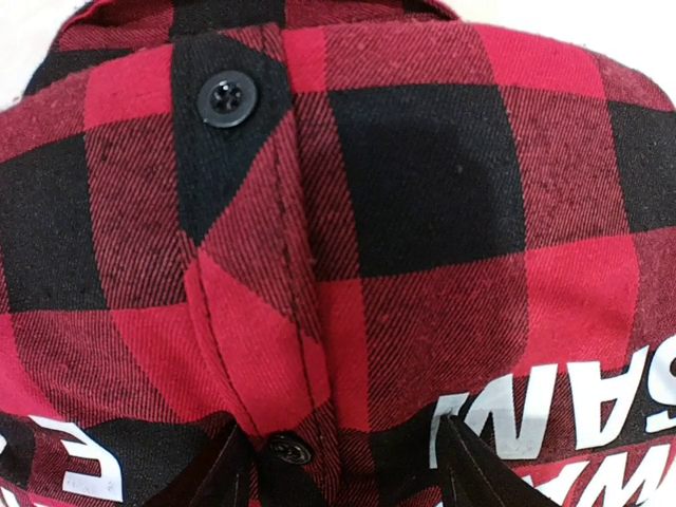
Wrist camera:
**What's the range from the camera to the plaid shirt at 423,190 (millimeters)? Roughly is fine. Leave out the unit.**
77

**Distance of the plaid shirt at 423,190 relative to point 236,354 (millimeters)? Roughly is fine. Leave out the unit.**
54

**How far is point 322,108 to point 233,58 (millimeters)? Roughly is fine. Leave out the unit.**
24

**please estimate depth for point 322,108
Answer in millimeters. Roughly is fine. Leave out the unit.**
74

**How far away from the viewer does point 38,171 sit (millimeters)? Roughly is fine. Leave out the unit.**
70

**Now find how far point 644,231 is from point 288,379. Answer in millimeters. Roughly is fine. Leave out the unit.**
104

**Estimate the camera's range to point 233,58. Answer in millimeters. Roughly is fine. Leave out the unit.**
70

